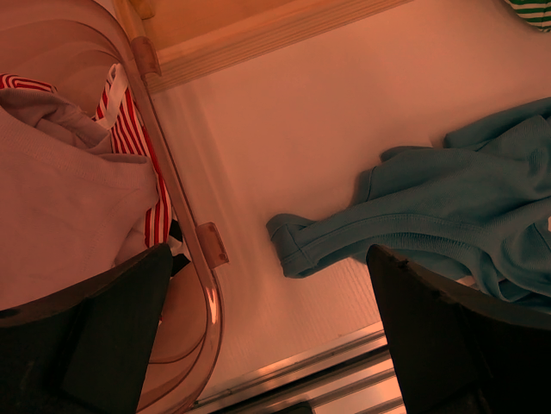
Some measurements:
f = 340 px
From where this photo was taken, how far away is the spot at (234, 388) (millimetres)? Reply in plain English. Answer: That's 367 mm.
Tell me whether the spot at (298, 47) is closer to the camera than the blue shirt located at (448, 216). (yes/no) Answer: No
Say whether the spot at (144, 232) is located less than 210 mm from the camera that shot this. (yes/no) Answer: No
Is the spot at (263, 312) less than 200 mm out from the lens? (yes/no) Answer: No
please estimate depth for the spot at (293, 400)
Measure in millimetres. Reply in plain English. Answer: 359 mm.
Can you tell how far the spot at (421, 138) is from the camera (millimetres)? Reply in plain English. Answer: It's 384 mm away.
